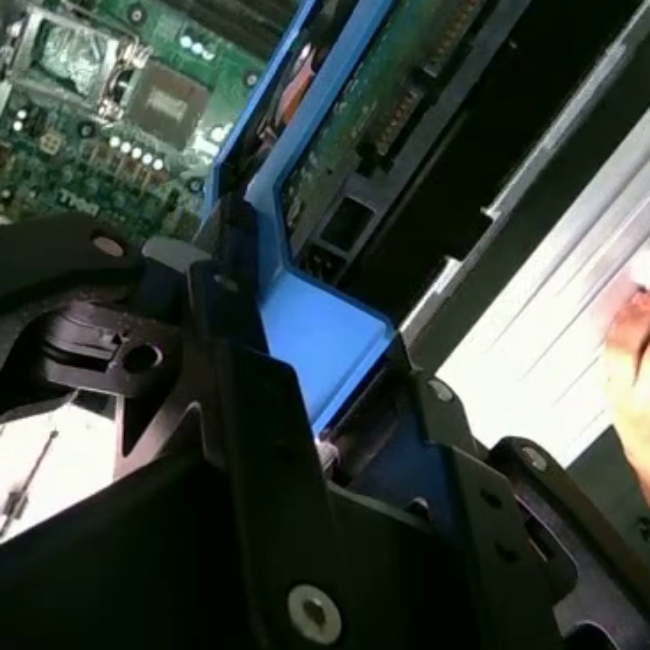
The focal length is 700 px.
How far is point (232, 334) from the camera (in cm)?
10.5
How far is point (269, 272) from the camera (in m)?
0.130
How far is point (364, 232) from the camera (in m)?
0.135
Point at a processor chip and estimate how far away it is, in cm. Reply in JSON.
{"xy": [170, 103], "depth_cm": 41.9}
